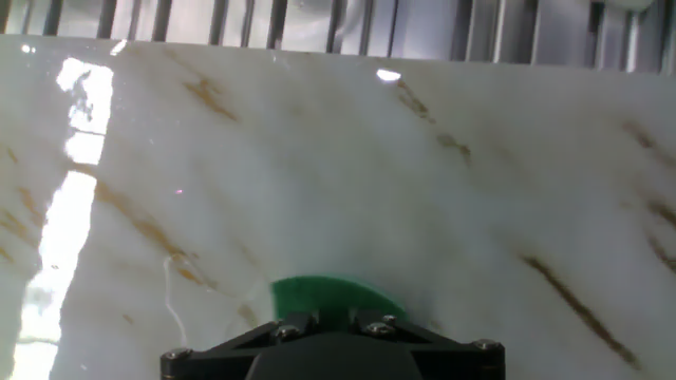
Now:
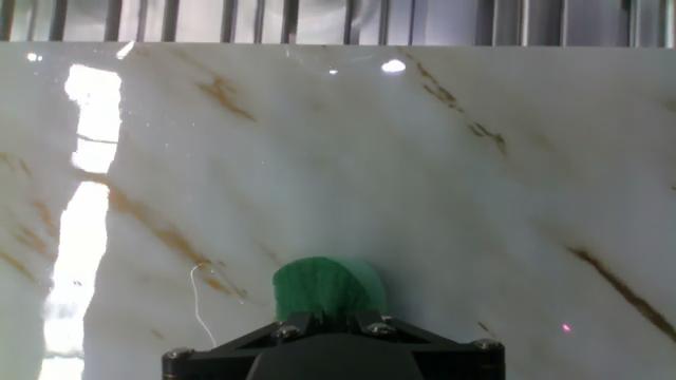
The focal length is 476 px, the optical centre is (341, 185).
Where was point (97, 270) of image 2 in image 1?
[78, 257]
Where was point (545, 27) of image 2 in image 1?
[516, 46]
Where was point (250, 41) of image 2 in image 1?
[237, 45]
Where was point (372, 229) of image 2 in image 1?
[343, 230]
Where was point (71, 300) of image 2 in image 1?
[48, 284]
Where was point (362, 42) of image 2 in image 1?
[344, 52]
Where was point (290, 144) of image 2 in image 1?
[270, 145]
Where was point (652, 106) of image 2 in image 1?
[613, 126]
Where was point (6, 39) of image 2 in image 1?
[2, 31]
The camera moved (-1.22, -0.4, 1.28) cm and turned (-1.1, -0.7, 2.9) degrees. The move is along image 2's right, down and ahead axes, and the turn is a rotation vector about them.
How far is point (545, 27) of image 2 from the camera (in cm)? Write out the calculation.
Match in image 1: (516, 46)
Lens distortion: small
With the camera's turn undone = (516, 46) rotated by (1.1, 0.7, -2.9) degrees = (516, 26)
Disparity in x = 516 − 545 = -29 px
Pixels from centre = 516 − 341 = 175 px
Depth = (focal length × move right − pixels from centre × move ahead) ÷ disparity = (476 × (-1.22) − 175 × 1.28) ÷ (-29) = (-580.72 − 224) ÷ (-29) = -804.72 ÷ (-29) = 27.7 cm
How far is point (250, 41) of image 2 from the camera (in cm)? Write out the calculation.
Match in image 1: (237, 45)
Lens distortion: small
With the camera's turn undone = (237, 45) rotated by (1.1, 0.7, -2.9) degrees = (235, 41)
Disparity in x = 235 − 250 = -15 px
Pixels from centre = 235 − 341 = -106 px
Depth = (focal length × move right − pixels from centre × move ahead) ÷ disparity = (476 × (-1.22) − (-106) × 1.28) ÷ (-15) = (-580.72 − (-135.68)) ÷ (-15) = -445.04 ÷ (-15) = 29.7 cm
